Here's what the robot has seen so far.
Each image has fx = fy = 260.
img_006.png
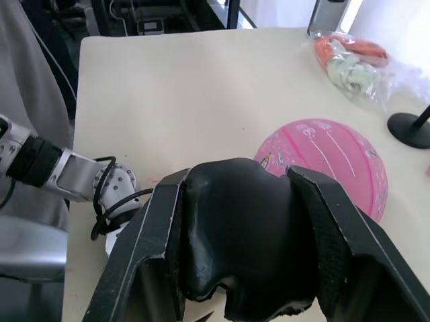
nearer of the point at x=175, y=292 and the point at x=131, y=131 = point at x=175, y=292
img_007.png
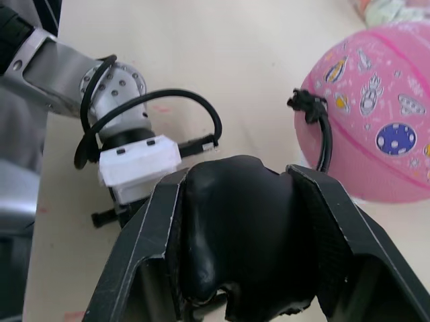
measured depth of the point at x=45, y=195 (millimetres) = 262
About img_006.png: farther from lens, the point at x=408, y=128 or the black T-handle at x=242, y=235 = point at x=408, y=128
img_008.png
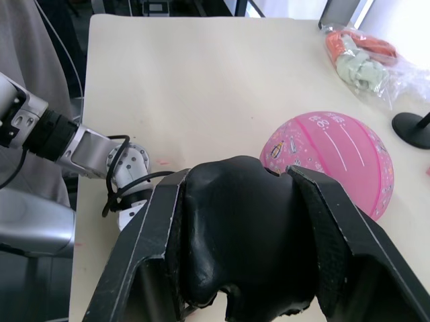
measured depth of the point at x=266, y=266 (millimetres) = 66
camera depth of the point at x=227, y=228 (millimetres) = 70
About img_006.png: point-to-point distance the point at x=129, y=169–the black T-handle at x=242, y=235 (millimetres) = 323
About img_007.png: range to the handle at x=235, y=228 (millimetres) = 70
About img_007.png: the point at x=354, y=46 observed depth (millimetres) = 233
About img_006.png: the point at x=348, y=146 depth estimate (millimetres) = 302
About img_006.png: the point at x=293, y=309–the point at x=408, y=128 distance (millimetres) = 629
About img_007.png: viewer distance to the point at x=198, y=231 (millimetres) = 70
